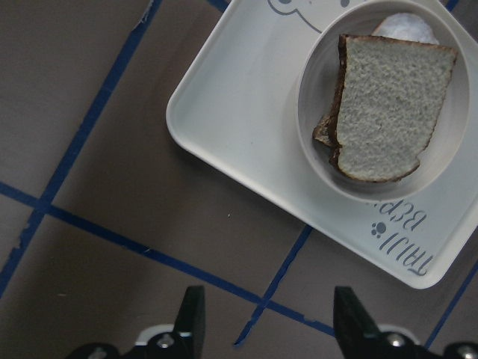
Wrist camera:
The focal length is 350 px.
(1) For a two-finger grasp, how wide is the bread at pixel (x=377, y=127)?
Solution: 9.5 cm
